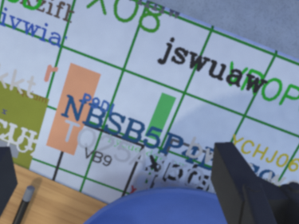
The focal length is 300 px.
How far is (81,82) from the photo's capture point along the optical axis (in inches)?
9.59

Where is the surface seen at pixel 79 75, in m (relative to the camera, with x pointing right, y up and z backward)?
(-0.056, 0.029, -0.242)

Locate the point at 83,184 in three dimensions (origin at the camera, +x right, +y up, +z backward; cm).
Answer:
(-5.9, -6.5, -27.2)

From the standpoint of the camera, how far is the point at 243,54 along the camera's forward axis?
231 millimetres

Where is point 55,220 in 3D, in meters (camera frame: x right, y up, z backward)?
(-0.088, -0.101, -0.283)

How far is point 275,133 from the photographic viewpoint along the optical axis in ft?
0.818

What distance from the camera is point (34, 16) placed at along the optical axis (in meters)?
0.229

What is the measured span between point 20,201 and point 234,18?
27.87 inches

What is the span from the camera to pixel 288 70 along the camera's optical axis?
234mm

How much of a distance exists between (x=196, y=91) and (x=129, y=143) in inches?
2.77

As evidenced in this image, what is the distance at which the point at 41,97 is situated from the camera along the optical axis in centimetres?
24.9

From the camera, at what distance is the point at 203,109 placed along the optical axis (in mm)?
246

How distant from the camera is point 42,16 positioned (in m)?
0.229

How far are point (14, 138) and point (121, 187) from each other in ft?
0.337

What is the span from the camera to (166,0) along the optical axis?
0.797 m
